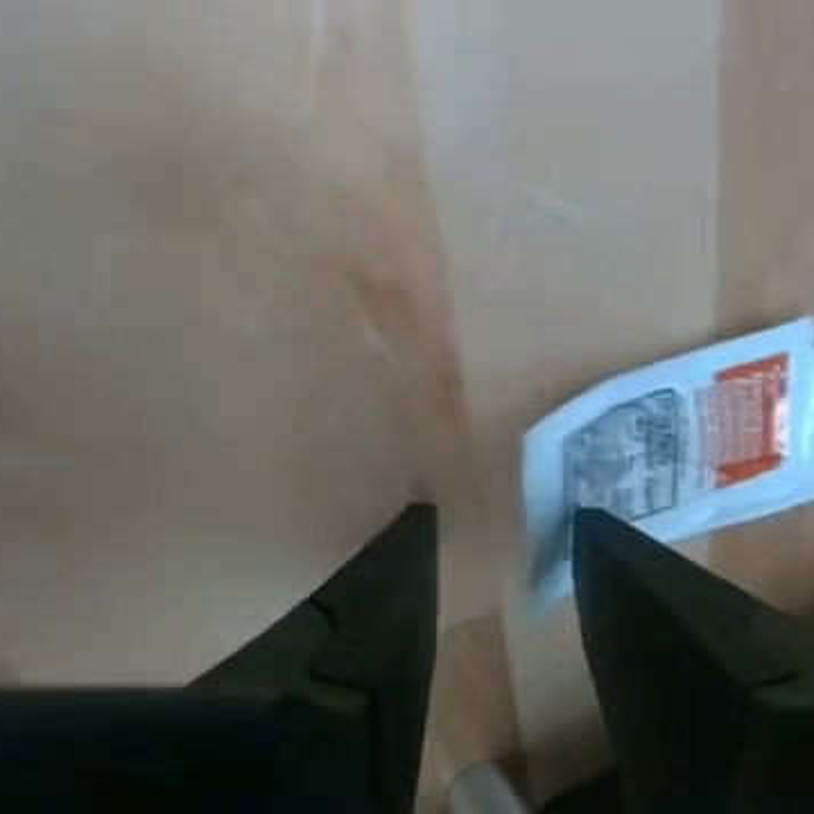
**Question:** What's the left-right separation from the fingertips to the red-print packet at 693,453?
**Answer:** It comes to 34mm right.

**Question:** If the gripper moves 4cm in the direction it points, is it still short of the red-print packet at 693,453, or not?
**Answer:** no

